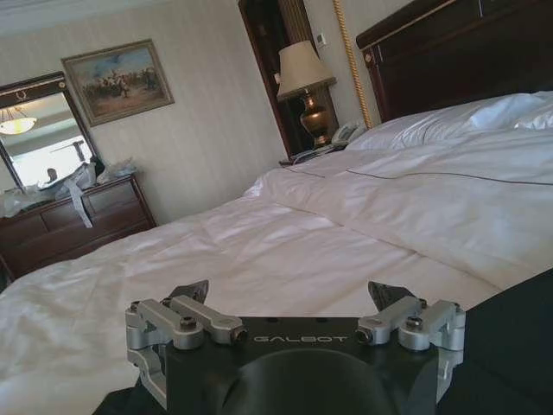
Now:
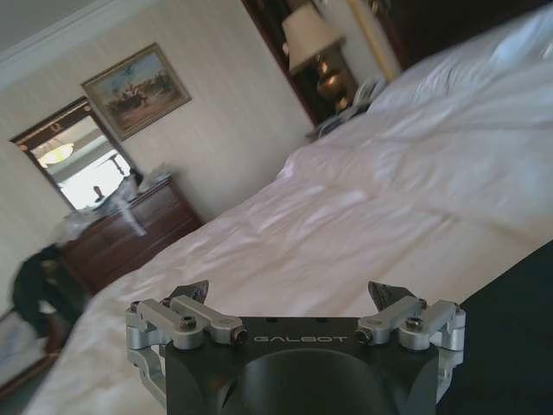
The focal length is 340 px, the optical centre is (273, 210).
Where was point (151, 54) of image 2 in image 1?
[144, 49]
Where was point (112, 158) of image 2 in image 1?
[75, 144]
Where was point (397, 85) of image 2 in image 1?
[377, 131]
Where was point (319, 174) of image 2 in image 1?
[288, 196]
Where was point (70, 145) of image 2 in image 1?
[32, 120]
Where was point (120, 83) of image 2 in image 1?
[104, 69]
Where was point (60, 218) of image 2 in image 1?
[2, 191]
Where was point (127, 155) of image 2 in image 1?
[93, 142]
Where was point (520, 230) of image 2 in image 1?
[485, 274]
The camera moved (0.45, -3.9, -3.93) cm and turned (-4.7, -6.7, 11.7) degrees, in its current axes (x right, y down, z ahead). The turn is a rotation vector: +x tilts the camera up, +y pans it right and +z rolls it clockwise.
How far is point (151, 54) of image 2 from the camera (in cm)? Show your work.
Match in image 1: (144, 49)
Lens distortion: small
Corrected for the turn = (144, 49) rotated by (4.7, 6.7, -11.7) degrees = (151, 47)
Parallax in y = 47 - 54 = -7 px, too small to triangulate
Depth ~ 325.4 cm
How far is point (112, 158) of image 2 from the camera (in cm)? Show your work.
Match in image 1: (75, 144)
Lens distortion: small
Corrected for the turn = (75, 144) rotated by (4.7, 6.7, -11.7) degrees = (111, 156)
Parallax in y = 156 - 158 = -2 px, too small to triangulate
Depth ~ 324.8 cm
